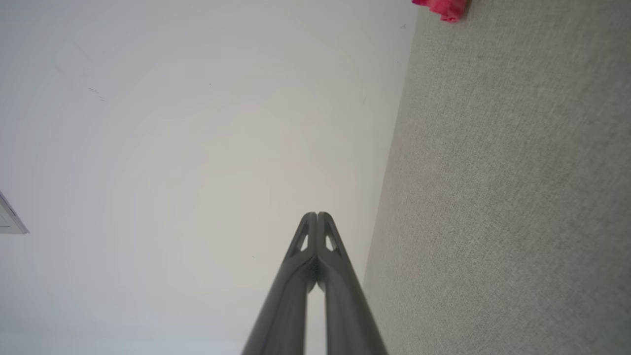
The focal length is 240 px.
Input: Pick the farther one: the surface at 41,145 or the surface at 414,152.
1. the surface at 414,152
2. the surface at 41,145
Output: 2. the surface at 41,145
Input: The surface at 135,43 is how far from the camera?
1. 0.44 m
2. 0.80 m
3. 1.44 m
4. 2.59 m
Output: 1. 0.44 m
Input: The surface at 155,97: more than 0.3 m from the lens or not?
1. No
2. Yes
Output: 2. Yes
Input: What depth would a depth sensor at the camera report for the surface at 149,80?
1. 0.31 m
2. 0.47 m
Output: 2. 0.47 m
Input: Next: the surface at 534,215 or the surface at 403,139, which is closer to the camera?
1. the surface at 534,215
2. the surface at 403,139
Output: 1. the surface at 534,215
